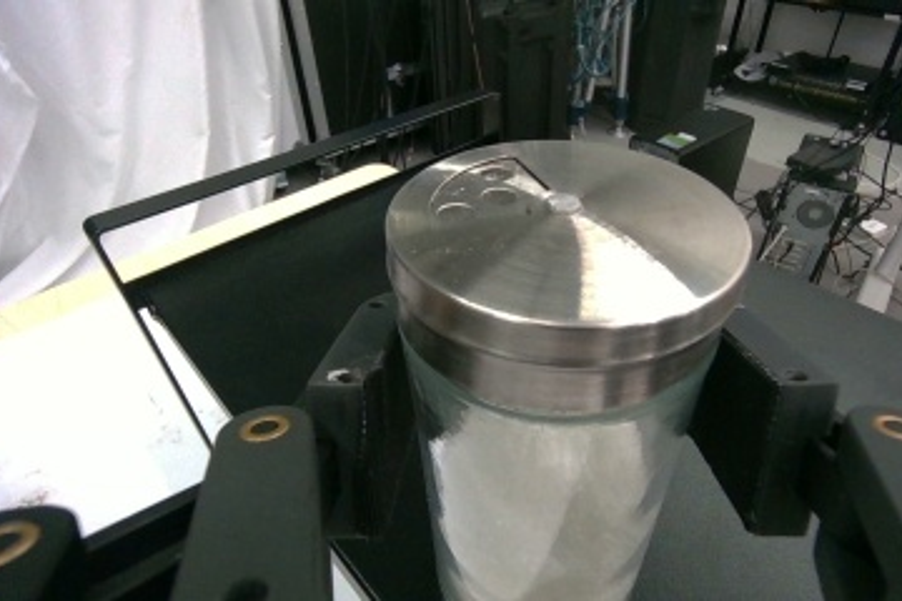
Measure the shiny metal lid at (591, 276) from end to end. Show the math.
Actual span: about 3.5 cm
Endpoints: (392, 276), (742, 276)
Span in the image = 742 - 392 = 350 px
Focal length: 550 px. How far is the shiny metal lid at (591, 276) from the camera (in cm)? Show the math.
Distance = focal length * actual span / span in the image = 550 * 3.5 / 350 = 5.5 cm
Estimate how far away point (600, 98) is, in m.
2.428
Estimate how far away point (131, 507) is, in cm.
30.8
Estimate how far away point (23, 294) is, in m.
1.394
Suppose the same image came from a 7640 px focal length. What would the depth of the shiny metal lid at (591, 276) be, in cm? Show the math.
Distance = focal length * actual span / span in the image = 7640 * 3.5 / 350 = 76.4 cm
